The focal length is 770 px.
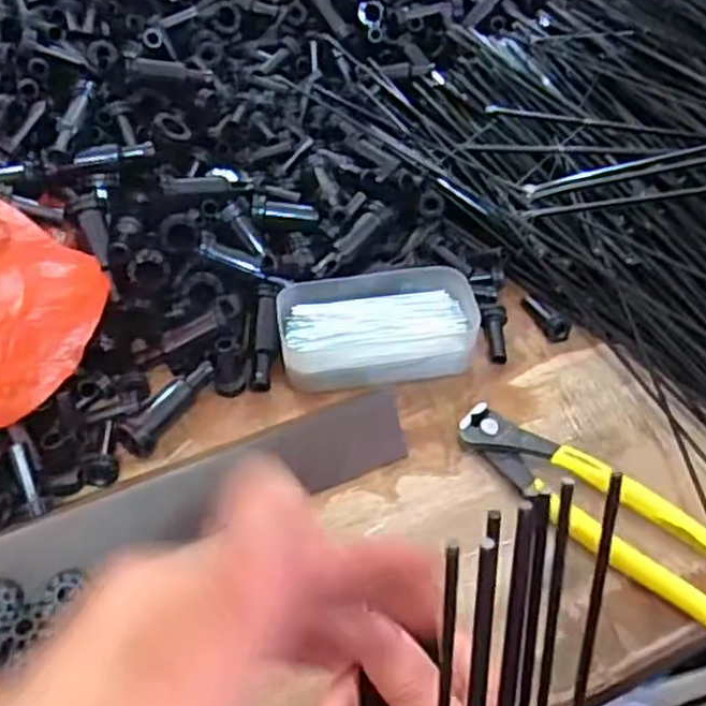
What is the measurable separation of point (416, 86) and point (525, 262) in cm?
19.9

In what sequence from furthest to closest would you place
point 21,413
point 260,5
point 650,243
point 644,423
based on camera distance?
point 260,5 → point 650,243 → point 644,423 → point 21,413

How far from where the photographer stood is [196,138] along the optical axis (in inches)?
20.84

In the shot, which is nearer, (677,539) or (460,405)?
(677,539)

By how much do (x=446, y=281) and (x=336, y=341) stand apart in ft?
0.28

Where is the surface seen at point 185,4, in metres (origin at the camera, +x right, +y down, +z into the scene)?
(-0.129, -0.268, 0.590)

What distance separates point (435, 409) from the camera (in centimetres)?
45.8

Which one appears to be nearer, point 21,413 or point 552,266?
point 21,413

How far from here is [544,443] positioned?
427 millimetres

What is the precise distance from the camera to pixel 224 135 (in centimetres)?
55.1

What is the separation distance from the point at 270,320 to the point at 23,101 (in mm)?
212

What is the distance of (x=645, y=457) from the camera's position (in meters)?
0.44

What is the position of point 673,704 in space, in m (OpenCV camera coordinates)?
(0.361, 0.395, 0.876)

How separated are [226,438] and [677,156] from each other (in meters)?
0.35

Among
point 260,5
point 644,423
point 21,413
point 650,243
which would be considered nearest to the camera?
point 21,413

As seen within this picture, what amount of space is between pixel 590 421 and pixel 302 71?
0.37m

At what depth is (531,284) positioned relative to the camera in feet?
1.69

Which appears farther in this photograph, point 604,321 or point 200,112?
point 200,112

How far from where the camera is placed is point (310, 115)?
591 mm

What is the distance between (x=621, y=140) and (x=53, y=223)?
0.39 meters

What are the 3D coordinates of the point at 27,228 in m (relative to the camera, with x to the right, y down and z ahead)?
(-0.158, -0.061, 0.378)

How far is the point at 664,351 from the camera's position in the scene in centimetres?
47.3

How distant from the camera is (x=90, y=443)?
1.414 feet
